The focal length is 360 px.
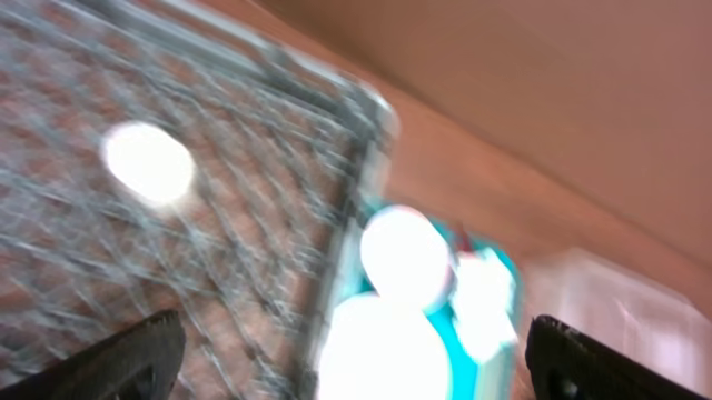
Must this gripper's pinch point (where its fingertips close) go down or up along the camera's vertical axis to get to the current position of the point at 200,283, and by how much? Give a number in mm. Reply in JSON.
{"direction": "down", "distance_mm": 60}

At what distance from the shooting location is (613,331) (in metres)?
0.687

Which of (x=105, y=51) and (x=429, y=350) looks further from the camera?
(x=429, y=350)

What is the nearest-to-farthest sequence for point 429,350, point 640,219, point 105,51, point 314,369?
point 314,369 → point 105,51 → point 429,350 → point 640,219

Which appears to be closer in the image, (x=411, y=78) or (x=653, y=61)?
(x=653, y=61)

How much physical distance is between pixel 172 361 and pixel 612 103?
1.917 feet

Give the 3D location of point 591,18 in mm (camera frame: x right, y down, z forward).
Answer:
(250, -195, 382)

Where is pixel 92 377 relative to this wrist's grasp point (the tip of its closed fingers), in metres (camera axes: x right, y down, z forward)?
(-0.046, -0.002, -0.032)

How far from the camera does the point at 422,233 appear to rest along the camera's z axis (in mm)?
495

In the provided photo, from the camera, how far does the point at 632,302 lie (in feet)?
2.317

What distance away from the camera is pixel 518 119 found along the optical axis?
1.913 ft

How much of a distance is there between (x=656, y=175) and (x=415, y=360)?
1.681 ft

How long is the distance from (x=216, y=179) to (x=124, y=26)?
202 millimetres

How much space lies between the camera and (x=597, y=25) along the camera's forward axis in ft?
1.268

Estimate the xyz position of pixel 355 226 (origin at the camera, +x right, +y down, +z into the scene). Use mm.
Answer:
(-2, 27, 391)

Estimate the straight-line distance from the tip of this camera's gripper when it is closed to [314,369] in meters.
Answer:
0.292

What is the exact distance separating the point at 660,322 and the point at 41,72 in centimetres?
99.6

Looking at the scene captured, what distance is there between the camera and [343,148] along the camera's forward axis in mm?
500

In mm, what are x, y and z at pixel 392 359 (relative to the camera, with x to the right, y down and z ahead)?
(47, 213, 483)

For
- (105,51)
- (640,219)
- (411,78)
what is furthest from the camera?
(640,219)

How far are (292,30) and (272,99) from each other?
0.123m

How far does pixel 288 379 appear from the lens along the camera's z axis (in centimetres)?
40.3

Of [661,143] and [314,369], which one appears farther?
[661,143]

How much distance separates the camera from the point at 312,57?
0.527m

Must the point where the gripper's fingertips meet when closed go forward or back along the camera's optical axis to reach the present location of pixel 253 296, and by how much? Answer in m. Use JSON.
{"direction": "forward", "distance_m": 0.332}

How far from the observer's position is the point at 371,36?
1.684 ft

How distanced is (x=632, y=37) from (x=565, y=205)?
37.6 centimetres
